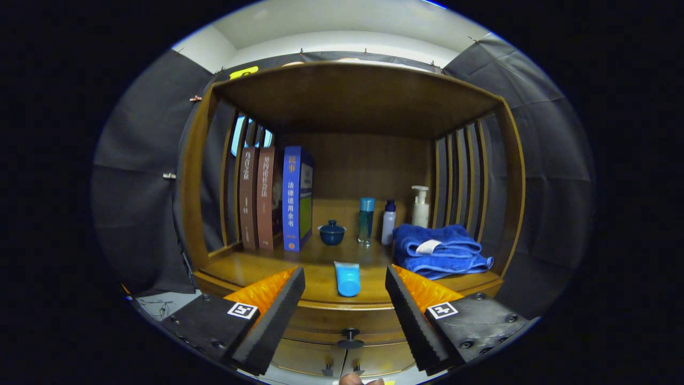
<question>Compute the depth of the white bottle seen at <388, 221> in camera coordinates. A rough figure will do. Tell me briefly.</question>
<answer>Looks like 43cm.</answer>
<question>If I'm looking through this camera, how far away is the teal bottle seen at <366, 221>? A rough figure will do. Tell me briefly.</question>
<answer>The camera is 43cm from the teal bottle seen at <366, 221>.</answer>
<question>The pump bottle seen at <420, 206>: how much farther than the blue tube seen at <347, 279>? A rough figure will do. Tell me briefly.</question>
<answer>Something like 22cm.</answer>
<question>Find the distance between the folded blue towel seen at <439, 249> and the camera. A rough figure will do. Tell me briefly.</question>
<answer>Roughly 25cm.</answer>
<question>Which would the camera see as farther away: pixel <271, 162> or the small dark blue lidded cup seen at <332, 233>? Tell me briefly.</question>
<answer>The small dark blue lidded cup seen at <332, 233> is the farther one.</answer>
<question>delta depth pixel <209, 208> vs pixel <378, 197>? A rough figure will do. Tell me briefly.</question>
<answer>I'd say 28cm.</answer>
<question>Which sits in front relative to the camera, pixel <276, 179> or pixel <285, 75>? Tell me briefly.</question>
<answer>Pixel <285, 75>.</answer>
